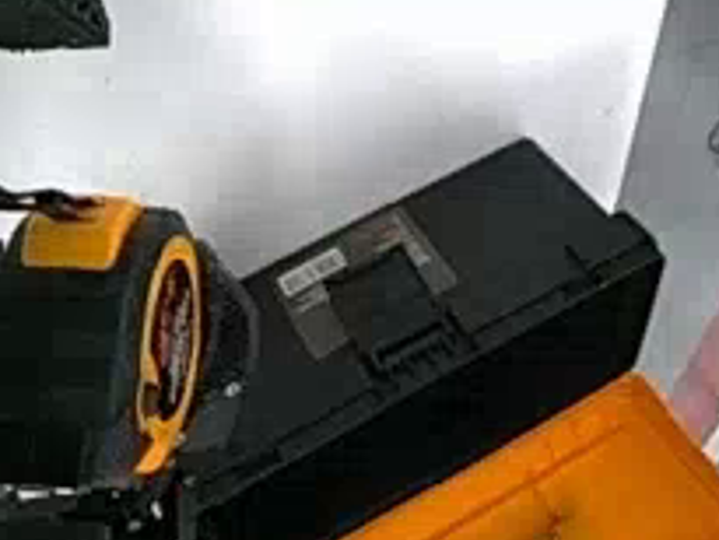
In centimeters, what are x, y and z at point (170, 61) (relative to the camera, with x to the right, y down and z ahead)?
(-9.7, -10.8, 40.0)

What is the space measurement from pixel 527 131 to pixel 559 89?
0.128ft

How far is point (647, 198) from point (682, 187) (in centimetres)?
15.0

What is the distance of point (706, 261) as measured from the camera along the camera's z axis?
2965 millimetres

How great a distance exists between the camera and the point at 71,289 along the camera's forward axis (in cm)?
17.8

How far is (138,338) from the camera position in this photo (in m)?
0.182

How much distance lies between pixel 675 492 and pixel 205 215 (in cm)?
41.2

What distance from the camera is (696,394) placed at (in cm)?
438.7

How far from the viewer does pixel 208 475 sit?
0.468m

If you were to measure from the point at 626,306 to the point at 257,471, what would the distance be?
0.296 meters

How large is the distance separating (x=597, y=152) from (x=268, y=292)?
1.010ft

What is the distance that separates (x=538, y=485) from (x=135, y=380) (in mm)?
509

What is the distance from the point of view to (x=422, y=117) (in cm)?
51.4

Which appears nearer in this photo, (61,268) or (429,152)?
(61,268)

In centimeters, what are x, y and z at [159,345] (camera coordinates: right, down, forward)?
(-5.1, 2.0, 19.9)

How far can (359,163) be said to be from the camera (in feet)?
1.699

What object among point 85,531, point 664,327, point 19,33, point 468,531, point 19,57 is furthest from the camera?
point 664,327

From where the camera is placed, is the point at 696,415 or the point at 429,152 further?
the point at 696,415

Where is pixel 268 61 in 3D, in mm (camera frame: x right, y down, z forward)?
(-50, -116, 427)

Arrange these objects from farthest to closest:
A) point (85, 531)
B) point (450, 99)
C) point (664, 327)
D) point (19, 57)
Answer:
1. point (664, 327)
2. point (450, 99)
3. point (19, 57)
4. point (85, 531)

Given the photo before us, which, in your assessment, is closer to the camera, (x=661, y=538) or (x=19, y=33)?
(x=19, y=33)

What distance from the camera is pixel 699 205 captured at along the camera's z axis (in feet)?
8.446

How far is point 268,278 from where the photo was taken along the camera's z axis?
547 mm
